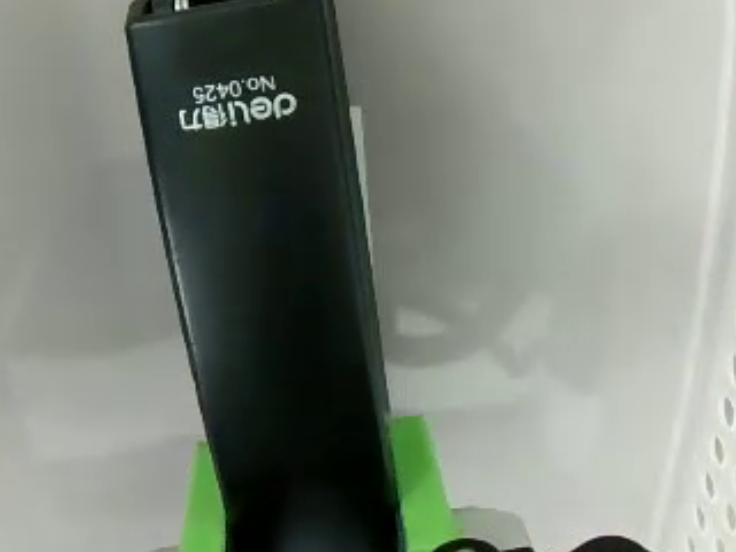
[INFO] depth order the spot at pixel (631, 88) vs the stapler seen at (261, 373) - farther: spot at pixel (631, 88)
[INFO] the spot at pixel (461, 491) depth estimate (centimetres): 20.0
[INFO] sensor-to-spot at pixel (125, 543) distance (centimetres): 19.7
